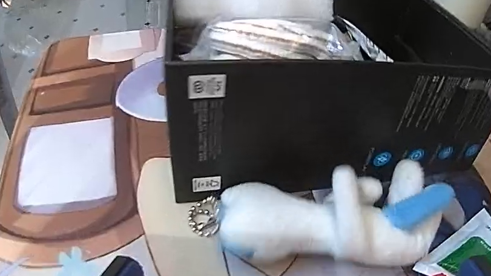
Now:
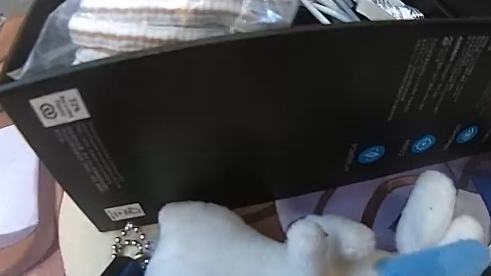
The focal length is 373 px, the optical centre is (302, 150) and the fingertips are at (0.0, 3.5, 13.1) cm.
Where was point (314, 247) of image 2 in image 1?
[354, 185]
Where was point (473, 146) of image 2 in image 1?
[450, 162]
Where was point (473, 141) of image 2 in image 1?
[450, 158]
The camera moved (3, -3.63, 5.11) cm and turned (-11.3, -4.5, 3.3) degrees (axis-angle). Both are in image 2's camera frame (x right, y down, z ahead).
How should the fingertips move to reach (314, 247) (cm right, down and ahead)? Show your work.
Same point in image 1: (354, 185)
Lens distortion: small
Without the rotation = (354, 185) rotated by (11.3, 4.5, -3.3) degrees = (384, 107)
Disparity in y = 107 - 247 = -140 px
Pixels from centre = 107 - 150 = -43 px
Depth = (focal length * move down - pixels from centre * move ahead) / disparity = (373 * (-3.63) - (-43) * 5.11) / (-140) = (-1353.99 - (-219.73)) / (-140) = -1134.26 / (-140) = 8.1 cm
Right of the camera = (x - centre x) * depth / focal length = (314 - 302) * 8.1 / 373 = 0.3 cm
Down from the camera = (y - centre y) * depth / focal length = (247 - 150) * 8.1 / 373 = 2.1 cm
Offset = (right, down, depth) - fingertips = (0.3, 2.1, 8.1) - (0.0, 3.5, 13.1) = (0.3, -1.4, -5.0) cm
Between the fingers? no
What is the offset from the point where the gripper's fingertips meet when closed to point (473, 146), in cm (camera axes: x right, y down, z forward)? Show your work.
Same point in image 1: (450, 162)
Lens distortion: noticeable, but triangulation still works here
Without the rotation = (450, 162) rotated by (11.3, 4.5, -3.3) degrees = (486, 77)
Disparity in y = 77 - 146 = -69 px
Pixels from centre = 77 - 150 = -73 px
Depth = (focal length * move down - pixels from centre * move ahead) / disparity = (373 * (-3.63) - (-73) * 5.11) / (-69) = (-1353.99 - (-373.03)) / (-69) = -980.96 / (-69) = 14.2 cm
Right of the camera ≈ 7.0 cm
Down from the camera ≈ -0.2 cm
Offset = (right, down, depth) - fingertips = (7.0, -0.2, 14.2) - (0.0, 3.5, 13.1) = (7.0, -3.7, 1.1) cm
Between the fingers? no
